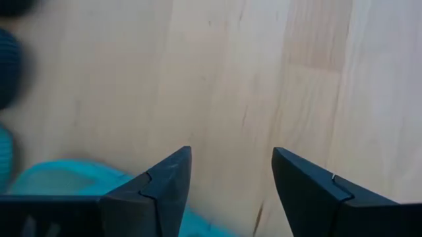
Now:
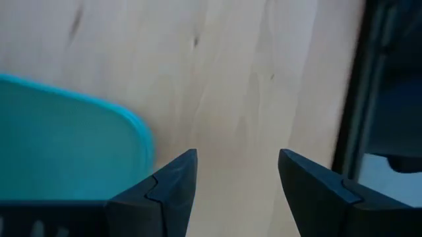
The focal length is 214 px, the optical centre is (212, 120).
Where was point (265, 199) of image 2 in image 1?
out of view
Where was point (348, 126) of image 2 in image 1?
out of view
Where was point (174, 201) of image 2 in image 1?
on the gripper
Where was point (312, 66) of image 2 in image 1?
out of view
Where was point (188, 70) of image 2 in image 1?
out of view
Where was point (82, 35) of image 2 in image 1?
[266, 219]
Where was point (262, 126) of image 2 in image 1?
out of view
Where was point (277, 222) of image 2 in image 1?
out of view
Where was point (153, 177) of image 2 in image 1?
on the gripper
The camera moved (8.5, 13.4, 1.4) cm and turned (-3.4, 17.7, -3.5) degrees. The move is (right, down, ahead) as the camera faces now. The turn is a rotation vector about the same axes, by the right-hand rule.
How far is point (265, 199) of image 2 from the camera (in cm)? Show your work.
Same point in image 1: out of view, so can't triangulate
Estimated depth ≈ 19.5 cm
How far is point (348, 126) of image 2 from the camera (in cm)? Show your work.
Same point in image 1: out of view, so can't triangulate
Estimated depth ≈ 21.0 cm
